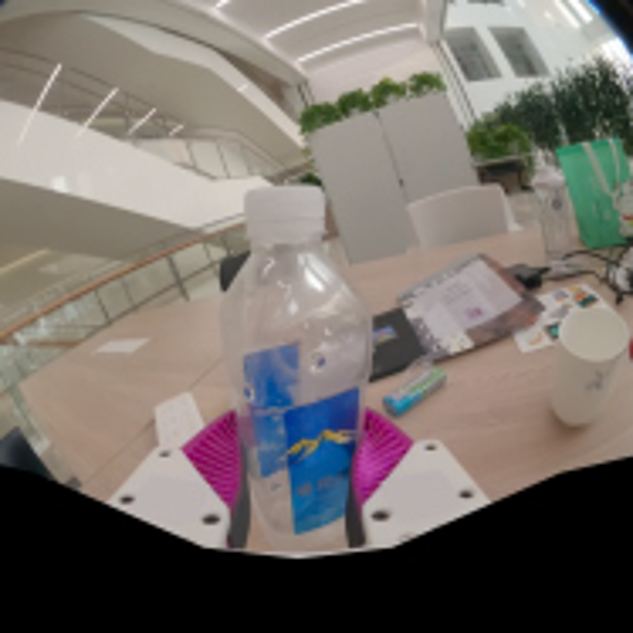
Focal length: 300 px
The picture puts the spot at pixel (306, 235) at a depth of 0.10 m.
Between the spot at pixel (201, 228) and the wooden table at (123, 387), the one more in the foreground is the wooden table at (123, 387).
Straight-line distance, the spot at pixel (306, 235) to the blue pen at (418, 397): 0.29 m.
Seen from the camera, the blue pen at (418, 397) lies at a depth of 0.33 m.
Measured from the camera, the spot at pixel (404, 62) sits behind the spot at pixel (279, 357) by 4.90 m.
